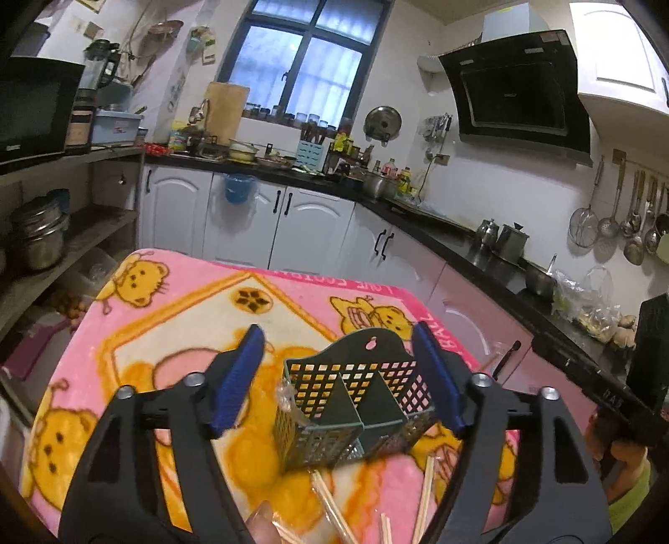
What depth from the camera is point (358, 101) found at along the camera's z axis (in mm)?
1725

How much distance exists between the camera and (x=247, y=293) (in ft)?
1.72

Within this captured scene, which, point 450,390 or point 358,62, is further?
point 358,62

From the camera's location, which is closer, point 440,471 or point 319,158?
point 440,471

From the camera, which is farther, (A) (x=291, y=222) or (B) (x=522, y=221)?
(A) (x=291, y=222)

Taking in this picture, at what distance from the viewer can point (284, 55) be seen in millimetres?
1503

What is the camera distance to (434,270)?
2.669 ft

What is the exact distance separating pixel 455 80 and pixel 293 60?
4.069 ft

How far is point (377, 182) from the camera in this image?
1.48m

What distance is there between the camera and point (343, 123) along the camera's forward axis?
5.854 feet

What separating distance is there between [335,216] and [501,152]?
3.445ft

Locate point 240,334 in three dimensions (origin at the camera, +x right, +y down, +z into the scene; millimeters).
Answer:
(-158, 115, 404)

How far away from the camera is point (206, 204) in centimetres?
124.0

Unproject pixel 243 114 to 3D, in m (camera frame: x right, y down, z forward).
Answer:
(-0.665, -1.107, 1.564)

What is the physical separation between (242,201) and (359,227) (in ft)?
2.11

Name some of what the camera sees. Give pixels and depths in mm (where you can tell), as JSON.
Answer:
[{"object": "pink cartoon blanket", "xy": [176, 335], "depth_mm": 346}, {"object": "perforated utensil caddy", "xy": [356, 402]}]

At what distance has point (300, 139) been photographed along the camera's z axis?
5.674 ft

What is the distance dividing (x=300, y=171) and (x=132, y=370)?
5.018ft
